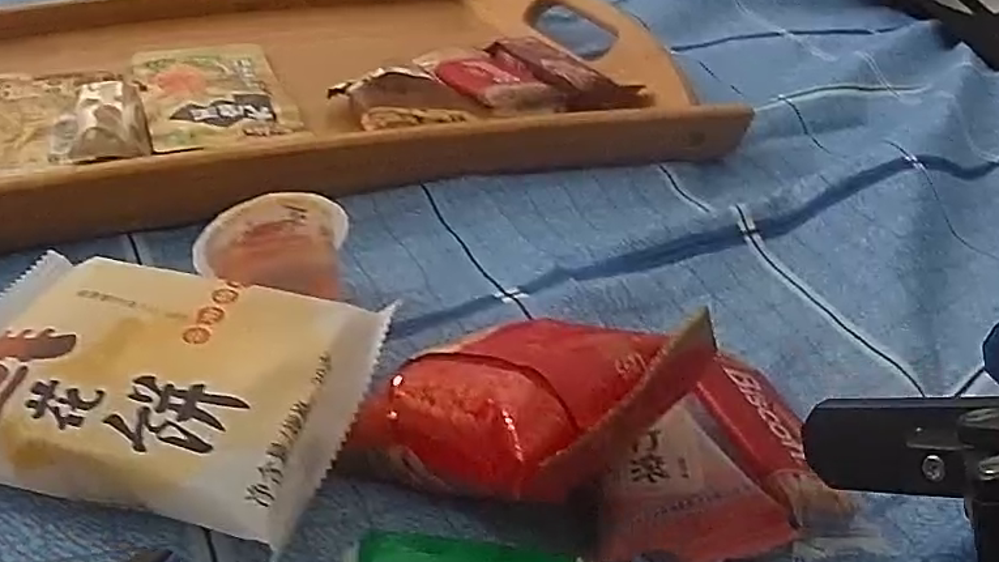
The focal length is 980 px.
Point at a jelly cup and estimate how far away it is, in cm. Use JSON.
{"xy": [277, 243], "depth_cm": 28.3}
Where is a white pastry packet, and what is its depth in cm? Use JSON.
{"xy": [149, 408], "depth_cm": 21.6}
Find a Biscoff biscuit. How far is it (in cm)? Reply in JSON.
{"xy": [760, 418], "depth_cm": 23.7}
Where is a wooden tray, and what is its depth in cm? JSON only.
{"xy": [681, 131], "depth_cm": 40.5}
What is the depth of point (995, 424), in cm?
14.2
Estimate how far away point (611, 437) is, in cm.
19.2
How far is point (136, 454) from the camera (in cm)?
20.2
